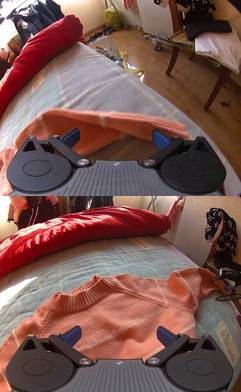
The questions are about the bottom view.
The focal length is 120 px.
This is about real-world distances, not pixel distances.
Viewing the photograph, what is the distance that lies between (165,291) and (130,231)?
1.362 feet

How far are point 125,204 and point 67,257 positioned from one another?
2201 millimetres

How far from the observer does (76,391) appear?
0.111 feet

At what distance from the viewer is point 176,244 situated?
61.46 inches

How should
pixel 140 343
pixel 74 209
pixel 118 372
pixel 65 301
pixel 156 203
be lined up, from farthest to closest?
pixel 156 203
pixel 74 209
pixel 65 301
pixel 140 343
pixel 118 372

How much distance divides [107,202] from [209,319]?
6.198ft

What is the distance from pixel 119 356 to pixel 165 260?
0.420m

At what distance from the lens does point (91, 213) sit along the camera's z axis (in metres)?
0.601

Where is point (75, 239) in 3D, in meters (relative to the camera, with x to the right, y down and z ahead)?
(-0.204, -0.248, 0.461)

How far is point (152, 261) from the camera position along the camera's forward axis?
444 mm

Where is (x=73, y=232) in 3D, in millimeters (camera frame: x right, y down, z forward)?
(-205, -273, 436)

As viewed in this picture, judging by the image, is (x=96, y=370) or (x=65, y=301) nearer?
(x=96, y=370)

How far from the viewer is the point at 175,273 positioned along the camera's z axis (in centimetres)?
33.4

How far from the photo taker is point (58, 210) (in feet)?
3.570

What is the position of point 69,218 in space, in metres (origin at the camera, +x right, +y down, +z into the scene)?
(-0.330, -0.495, 0.587)

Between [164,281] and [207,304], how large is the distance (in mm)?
175

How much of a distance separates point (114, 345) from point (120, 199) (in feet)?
8.135

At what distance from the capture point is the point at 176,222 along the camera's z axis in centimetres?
144.2

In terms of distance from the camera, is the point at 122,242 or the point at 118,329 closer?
the point at 118,329

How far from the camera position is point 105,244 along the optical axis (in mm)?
513

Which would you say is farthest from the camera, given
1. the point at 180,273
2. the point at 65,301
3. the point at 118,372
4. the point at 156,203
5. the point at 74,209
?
the point at 156,203

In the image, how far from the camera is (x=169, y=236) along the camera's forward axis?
5.579ft

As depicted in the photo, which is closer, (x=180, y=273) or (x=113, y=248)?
(x=180, y=273)
